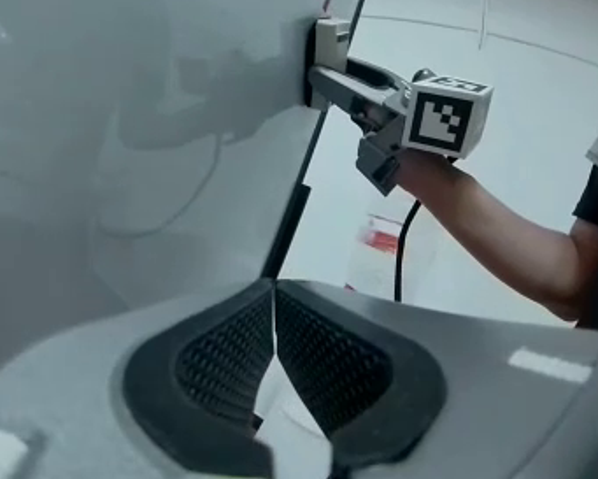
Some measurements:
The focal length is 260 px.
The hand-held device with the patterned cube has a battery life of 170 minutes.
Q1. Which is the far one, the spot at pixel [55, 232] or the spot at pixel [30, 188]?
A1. The spot at pixel [55, 232].

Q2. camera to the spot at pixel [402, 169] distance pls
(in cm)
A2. 29.3 cm.

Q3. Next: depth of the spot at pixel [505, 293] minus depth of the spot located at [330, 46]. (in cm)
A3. 72.6 cm.

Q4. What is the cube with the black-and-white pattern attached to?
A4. The patterned cube is on the hand-held gripper device at the end of the person's arm.

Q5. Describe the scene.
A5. Two black, textured gripper fingers are in the foreground, in front of a large, shiny grey panel. Beyond them, a person's arm reaches in from the right with a hand-held device bearing a patterned cube, and the device is at the panel's edge. The background is pale, with a blurry red-and-white patch and a black cable.

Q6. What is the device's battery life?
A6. The device's battery life is 170 minutes.

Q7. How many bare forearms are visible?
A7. There is one bare forearm visible.

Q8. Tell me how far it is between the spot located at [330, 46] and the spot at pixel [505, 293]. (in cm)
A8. 117.1 cm.

